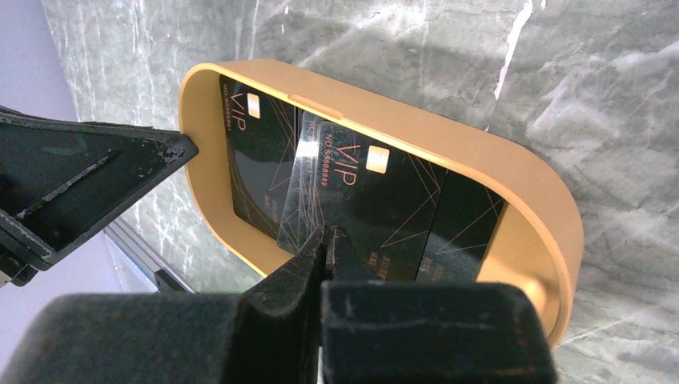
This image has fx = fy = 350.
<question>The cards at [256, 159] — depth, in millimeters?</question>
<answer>I'd estimate 180mm.</answer>
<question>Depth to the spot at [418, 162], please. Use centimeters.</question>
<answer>It's roughly 13.1cm from the lens.</answer>
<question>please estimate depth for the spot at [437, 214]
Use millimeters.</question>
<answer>It's roughly 137mm from the lens.</answer>
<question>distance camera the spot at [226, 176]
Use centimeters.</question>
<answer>I'd estimate 20.4cm.</answer>
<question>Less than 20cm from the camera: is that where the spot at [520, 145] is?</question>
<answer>Yes</answer>
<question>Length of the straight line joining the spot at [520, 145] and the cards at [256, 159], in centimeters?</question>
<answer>12.3cm or so.</answer>
